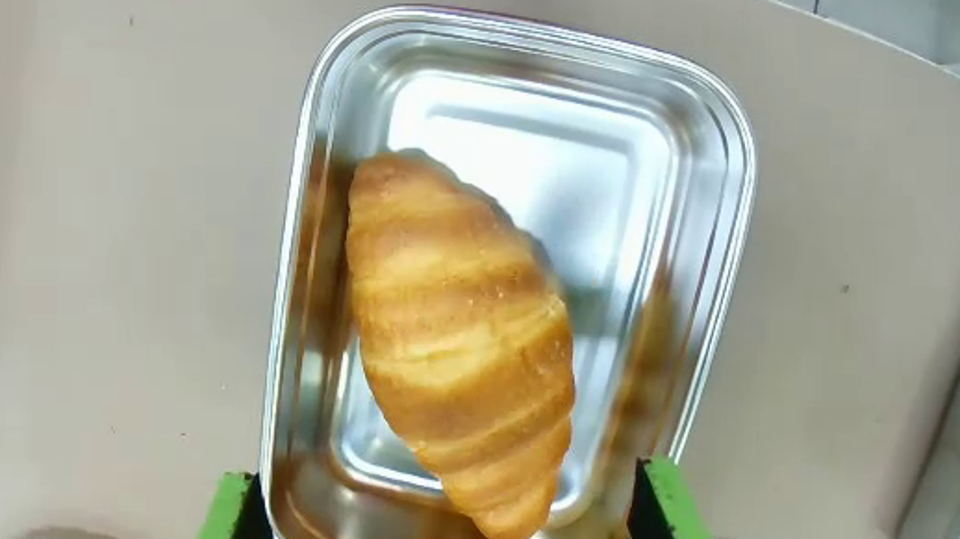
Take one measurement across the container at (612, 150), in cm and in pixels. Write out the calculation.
Real size ≈ 12.9 cm
Edge pixels: (280, 269), (708, 362)
Apparent size = √((708 - 280)² + (362 - 269)²) = 438 px
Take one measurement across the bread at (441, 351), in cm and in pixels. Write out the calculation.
Real size ≈ 6.5 cm
Edge pixels: (363, 367), (569, 327)
Apparent size = √((569 - 363)² + (367 - 327)²) = 210 px
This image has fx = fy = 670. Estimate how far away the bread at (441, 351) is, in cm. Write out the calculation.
Depth = focal length × real size / apparent size = 670 × 6.5 / 210 = 20.7 cm
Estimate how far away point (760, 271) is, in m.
0.226
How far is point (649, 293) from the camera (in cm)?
22.8
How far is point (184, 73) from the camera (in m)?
0.239
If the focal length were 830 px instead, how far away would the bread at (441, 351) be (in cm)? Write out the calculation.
Depth = focal length × real size / apparent size = 830 × 6.5 / 210 = 25.7 cm
